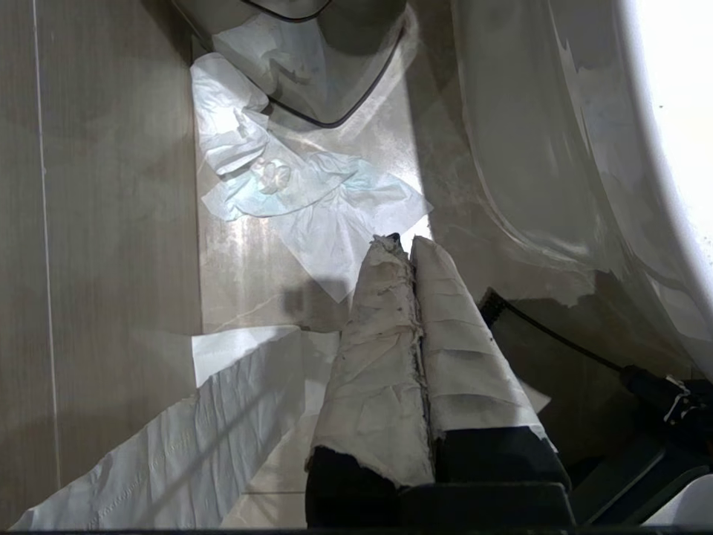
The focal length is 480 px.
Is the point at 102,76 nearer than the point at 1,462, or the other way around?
the point at 1,462

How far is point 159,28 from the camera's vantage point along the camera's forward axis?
20.17 inches

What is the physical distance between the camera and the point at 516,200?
0.598 meters

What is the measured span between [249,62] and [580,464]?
58.1 centimetres

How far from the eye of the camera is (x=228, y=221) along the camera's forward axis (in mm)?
609

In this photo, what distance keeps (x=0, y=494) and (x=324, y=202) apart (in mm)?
415

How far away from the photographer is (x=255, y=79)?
0.568 m

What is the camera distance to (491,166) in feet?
1.966

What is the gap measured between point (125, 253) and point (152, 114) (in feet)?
0.496

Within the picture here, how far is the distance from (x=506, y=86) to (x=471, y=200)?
0.449ft

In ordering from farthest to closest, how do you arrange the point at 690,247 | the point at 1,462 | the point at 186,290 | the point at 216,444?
the point at 186,290 → the point at 216,444 → the point at 1,462 → the point at 690,247

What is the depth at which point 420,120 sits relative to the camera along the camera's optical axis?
60.7 cm

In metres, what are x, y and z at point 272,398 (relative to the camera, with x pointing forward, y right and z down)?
(0.488, -0.085, 0.132)

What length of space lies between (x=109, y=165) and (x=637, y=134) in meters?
0.394

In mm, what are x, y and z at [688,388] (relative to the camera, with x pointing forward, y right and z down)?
(444, 307, 112)

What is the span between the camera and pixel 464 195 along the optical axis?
0.604 meters

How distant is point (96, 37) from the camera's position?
1.302 feet

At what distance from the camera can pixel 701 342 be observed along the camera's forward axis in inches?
7.58

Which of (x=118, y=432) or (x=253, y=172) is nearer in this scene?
(x=118, y=432)

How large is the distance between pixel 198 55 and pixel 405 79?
252 millimetres

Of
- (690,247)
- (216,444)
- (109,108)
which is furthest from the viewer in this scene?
(109,108)

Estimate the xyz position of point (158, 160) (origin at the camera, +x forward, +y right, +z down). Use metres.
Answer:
(0.509, -0.206, -0.111)

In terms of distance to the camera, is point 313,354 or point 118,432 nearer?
point 118,432
